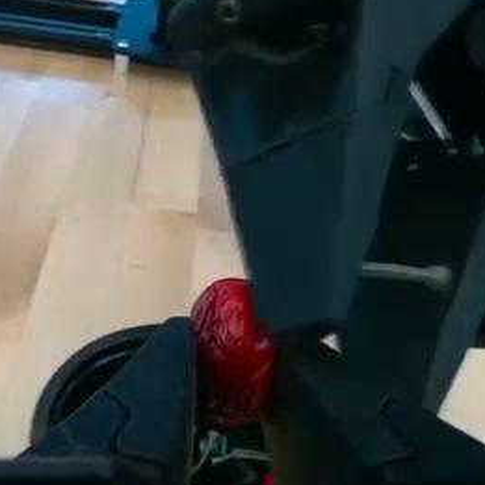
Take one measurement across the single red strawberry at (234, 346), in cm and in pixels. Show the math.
Actual size ~ 2.5 cm
Edge pixels: (223, 278), (247, 423)
Apparent size = sqrt((247 - 223)**2 + (423 - 278)**2) = 147 px
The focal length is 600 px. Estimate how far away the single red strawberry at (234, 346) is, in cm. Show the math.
Distance = focal length * actual size / apparent size = 600 * 2.5 / 147 = 10.2 cm
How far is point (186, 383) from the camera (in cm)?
7.9
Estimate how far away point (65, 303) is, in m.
0.352
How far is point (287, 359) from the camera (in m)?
0.087
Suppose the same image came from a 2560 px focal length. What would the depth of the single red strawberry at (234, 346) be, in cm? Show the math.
Distance = focal length * actual size / apparent size = 2560 * 2.5 / 147 = 43.5 cm
